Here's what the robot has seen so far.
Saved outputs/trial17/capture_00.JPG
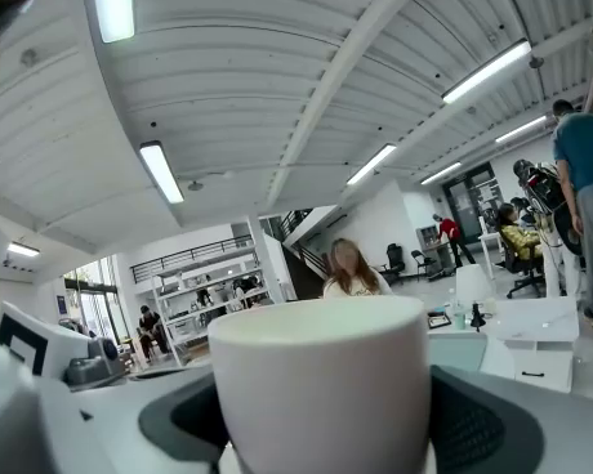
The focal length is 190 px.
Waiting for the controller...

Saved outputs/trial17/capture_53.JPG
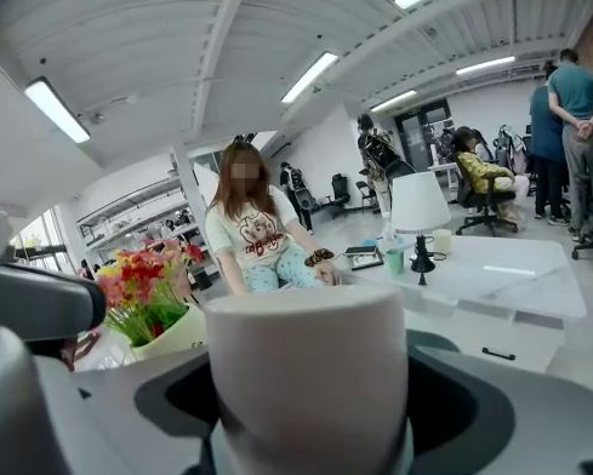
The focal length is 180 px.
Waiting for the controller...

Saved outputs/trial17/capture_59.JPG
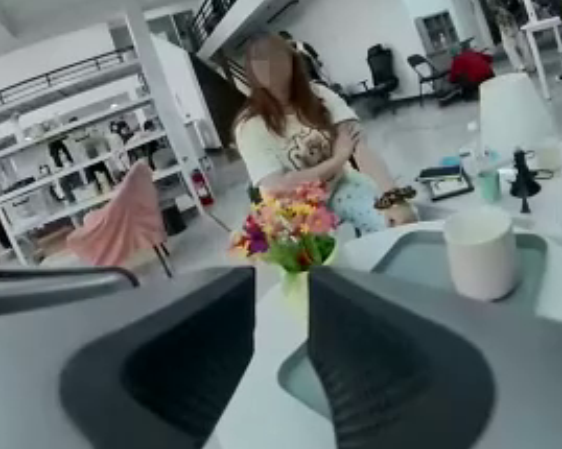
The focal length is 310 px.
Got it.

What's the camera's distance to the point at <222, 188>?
About 4.3 m
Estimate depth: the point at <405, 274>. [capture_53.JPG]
About 0.6 m
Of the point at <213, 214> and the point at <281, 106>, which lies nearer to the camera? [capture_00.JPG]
The point at <281, 106>
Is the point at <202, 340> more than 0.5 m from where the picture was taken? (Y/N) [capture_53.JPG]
N
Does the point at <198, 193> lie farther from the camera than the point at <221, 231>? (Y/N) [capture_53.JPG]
Y
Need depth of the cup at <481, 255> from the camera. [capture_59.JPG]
About 0.3 m
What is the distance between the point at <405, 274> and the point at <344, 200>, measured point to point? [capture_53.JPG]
About 4.5 m
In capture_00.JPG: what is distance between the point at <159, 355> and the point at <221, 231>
About 3.7 m
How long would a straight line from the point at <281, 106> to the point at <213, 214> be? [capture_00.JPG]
About 2.7 m
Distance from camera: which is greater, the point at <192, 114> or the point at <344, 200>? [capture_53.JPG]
The point at <344, 200>
